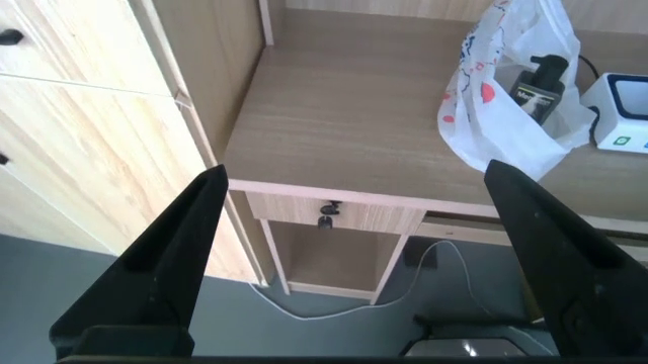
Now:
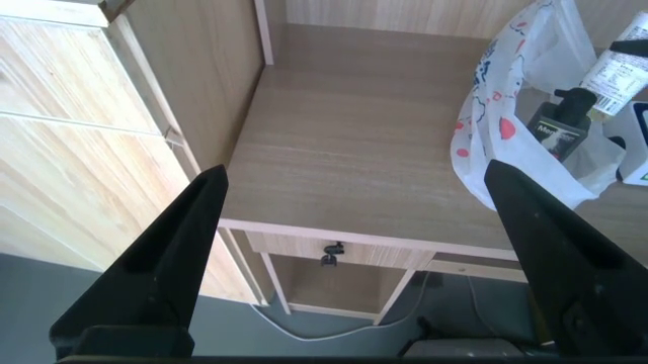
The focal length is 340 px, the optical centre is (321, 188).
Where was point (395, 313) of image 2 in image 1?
[391, 292]
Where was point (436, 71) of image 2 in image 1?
[427, 50]
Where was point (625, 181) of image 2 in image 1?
[599, 146]
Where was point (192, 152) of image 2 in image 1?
[199, 116]
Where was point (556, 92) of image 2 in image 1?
[532, 59]
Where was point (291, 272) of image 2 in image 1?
[290, 251]
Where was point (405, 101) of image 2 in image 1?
[397, 77]
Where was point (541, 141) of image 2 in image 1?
[521, 106]
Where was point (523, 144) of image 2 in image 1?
[506, 109]
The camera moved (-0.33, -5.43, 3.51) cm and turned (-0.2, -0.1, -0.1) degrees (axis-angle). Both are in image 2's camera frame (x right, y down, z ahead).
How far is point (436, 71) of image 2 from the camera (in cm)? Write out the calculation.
In image 1: (427, 50)
Lens distortion: small
Corrected for the turn = (427, 50) rotated by (0.2, 0.1, 0.1) degrees = (428, 49)
Shift in y = 49 - 71 = -22 px
Pixels from centre = 49 - 188 = -139 px
Depth = (focal length * move down - pixels from centre * move ahead) / shift = (340 * (-5.43) - (-139) * 3.51) / (-22) = (-1846.2 - (-487.89)) / (-22) = -1358.31 / (-22) = 61.7 cm
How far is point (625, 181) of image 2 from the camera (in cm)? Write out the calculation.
In image 1: (599, 146)
Lens distortion: small
Corrected for the turn = (599, 146) rotated by (0.2, 0.1, 0.1) degrees = (600, 145)
Shift in y = 145 - 181 = -36 px
Pixels from centre = 145 - 188 = -43 px
Depth = (focal length * move down - pixels from centre * move ahead) / shift = (340 * (-5.43) - (-43) * 3.51) / (-36) = (-1846.2 - (-150.93)) / (-36) = -1695.27 / (-36) = 47.1 cm
